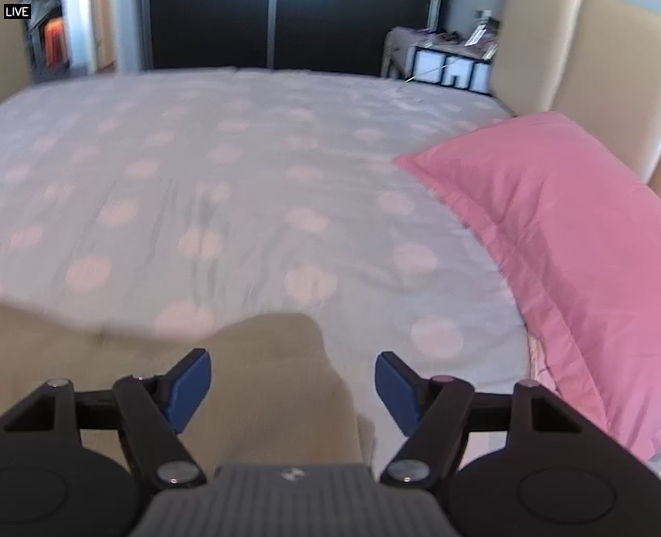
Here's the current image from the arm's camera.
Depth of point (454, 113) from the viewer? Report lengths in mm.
~1143 millimetres

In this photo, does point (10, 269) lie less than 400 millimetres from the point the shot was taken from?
no

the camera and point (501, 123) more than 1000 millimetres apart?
no

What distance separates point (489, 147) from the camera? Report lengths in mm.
~687 millimetres

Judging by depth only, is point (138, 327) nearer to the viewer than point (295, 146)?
yes

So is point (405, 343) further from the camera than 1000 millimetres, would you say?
no

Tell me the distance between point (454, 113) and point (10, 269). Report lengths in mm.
~1226 millimetres

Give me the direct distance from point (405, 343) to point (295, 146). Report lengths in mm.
~530 millimetres

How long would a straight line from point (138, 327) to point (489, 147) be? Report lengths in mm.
~669 millimetres

